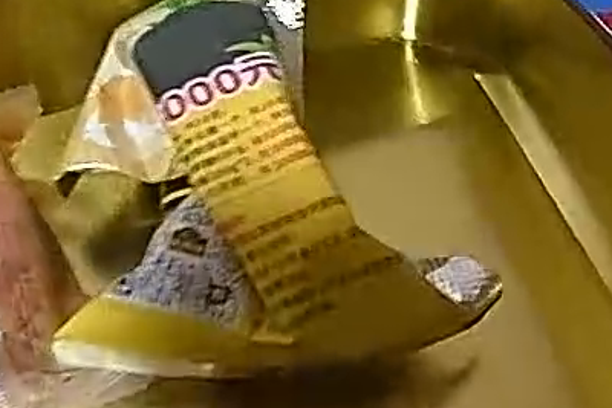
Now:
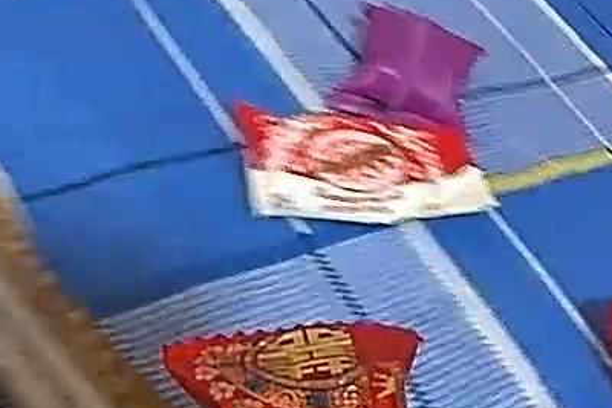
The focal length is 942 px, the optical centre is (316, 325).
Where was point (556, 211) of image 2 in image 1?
out of view
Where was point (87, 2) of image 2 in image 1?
out of view
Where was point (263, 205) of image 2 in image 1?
out of view
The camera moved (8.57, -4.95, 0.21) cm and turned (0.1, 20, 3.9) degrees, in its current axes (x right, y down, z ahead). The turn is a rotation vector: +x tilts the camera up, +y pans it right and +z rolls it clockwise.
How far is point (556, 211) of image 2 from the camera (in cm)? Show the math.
Same point in image 1: out of view, so can't triangulate
Depth by eye: about 36.6 cm
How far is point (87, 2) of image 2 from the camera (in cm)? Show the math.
Same point in image 1: out of view, so can't triangulate
Depth by eye: about 35.3 cm
